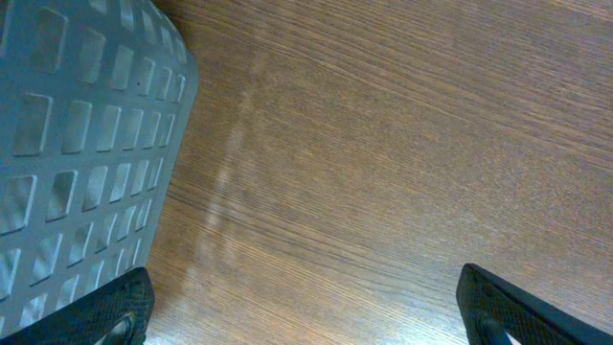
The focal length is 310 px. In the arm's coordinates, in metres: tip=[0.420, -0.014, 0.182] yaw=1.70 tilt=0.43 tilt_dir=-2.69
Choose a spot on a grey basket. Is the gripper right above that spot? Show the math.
Grey basket: at (99, 70)
Where the gripper would land: (336, 200)
Gap right in the picture: about -0.114 m
Gap up in the picture: about 0.082 m
Picture right, in the arm's axes = (cos(yaw), sin(yaw)) = (cos(1.70), sin(1.70)) = (-0.129, 0.992)
Picture up, in the arm's axes = (-sin(yaw), cos(yaw)) = (-0.992, -0.129)
Move = gap right * picture right + gap up * picture up = -0.114 * (-0.129, 0.992) + 0.082 * (-0.992, -0.129) = (-0.067, -0.124) m
Target = tip + move = (0.420, -0.014) + (-0.067, -0.124) = (0.353, -0.138) m
Length of the move = sqrt((-0.067)^2 + (-0.124)^2) = 0.141 m
Lined up (within 0.02 m)? 0.141 >= 0.02, so no
